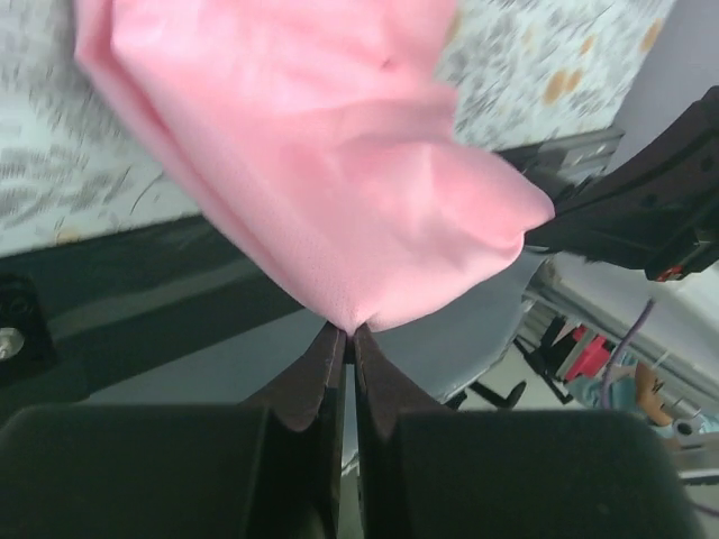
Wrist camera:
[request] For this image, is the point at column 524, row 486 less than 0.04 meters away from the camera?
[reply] Yes.
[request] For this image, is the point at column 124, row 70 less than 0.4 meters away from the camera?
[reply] Yes.
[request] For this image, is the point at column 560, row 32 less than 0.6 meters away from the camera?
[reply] Yes.
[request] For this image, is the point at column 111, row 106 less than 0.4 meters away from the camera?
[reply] Yes.
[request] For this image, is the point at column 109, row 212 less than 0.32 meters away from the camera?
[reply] Yes.
